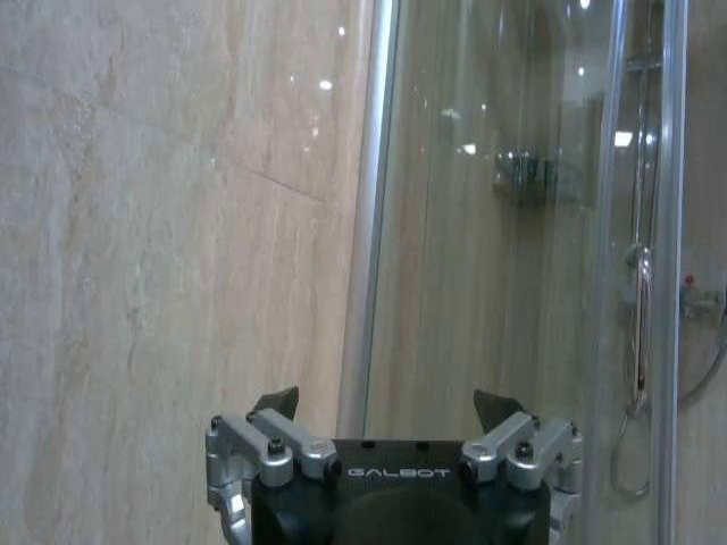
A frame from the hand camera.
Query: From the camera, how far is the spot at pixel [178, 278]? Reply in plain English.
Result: Around 17.2 inches.
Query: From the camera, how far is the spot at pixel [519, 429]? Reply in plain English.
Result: Around 5.2 inches.
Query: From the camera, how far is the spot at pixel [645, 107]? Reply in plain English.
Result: Around 18.3 inches.
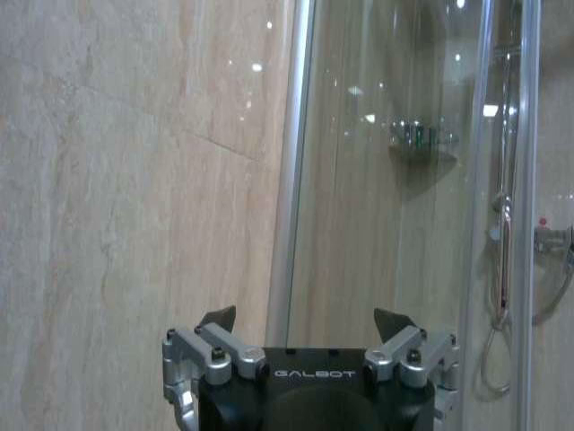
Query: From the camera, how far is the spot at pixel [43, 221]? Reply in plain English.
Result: Around 13.8 inches.
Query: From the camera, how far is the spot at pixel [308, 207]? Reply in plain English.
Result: Around 27.2 inches.
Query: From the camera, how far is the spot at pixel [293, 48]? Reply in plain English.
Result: Around 27.5 inches.
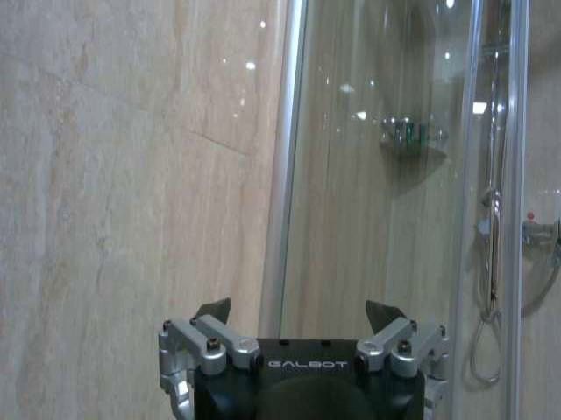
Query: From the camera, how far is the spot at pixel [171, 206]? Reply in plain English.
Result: Around 19.0 inches.
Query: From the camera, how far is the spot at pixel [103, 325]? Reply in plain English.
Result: Around 16.1 inches.
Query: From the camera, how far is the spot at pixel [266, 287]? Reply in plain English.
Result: Around 25.6 inches.
